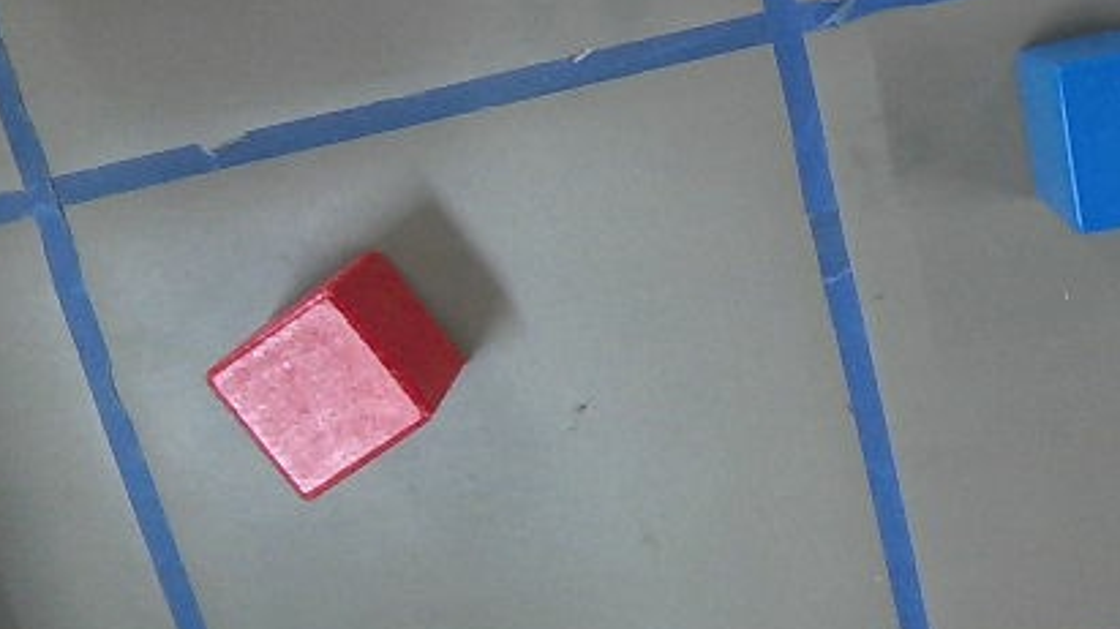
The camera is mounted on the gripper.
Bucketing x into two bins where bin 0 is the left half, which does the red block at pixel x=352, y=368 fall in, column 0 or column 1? column 0
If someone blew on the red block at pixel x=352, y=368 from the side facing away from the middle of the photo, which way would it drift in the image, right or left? right
